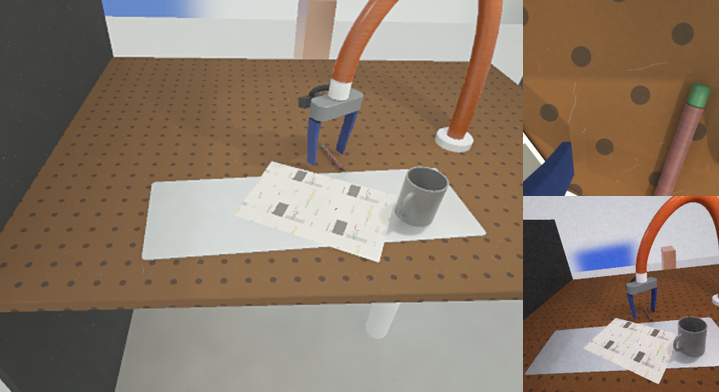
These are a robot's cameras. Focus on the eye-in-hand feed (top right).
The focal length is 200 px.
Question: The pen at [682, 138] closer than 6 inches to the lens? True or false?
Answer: True

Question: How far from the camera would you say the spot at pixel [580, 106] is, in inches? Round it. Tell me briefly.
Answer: Close to 5 inches.

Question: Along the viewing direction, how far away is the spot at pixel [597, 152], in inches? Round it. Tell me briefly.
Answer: Looks like 5 inches.

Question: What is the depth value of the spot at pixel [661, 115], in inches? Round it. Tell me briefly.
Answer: Roughly 5 inches.

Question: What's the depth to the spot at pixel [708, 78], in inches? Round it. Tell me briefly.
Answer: Roughly 5 inches.

